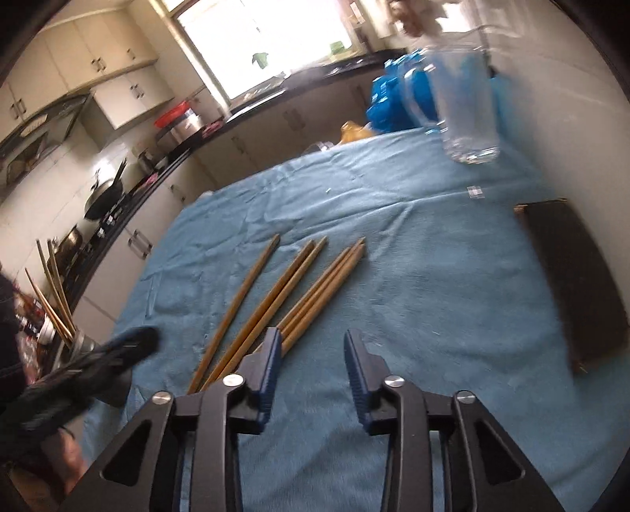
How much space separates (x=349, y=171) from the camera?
0.984 feet

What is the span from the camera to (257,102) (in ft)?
4.185

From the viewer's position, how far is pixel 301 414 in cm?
13.6

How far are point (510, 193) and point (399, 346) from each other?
0.189m

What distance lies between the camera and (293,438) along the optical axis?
0.127 m

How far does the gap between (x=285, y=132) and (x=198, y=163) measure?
25.27 inches

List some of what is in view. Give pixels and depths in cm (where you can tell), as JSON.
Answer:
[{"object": "whole desk", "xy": [453, 252], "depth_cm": 16.2}, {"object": "flat dark rectangular slab", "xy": [571, 284]}, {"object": "clear glass mug", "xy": [469, 102]}, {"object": "dark round cup", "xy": [85, 347]}]

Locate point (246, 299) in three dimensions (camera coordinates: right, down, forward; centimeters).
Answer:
(-6.2, 2.6, 22.6)

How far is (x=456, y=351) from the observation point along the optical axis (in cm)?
12.1

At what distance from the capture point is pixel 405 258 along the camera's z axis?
179 millimetres

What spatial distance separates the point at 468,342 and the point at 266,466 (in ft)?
0.494

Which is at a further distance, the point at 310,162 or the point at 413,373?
the point at 310,162

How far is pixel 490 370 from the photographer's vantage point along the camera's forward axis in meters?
0.103

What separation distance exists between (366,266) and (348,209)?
3.22 inches

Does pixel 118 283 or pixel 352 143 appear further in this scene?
pixel 118 283

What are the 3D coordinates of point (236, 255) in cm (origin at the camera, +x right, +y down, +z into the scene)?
(-8.9, -2.0, 28.1)

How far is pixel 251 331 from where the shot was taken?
19.6 cm

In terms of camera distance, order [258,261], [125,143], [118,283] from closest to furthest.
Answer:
[258,261] → [118,283] → [125,143]
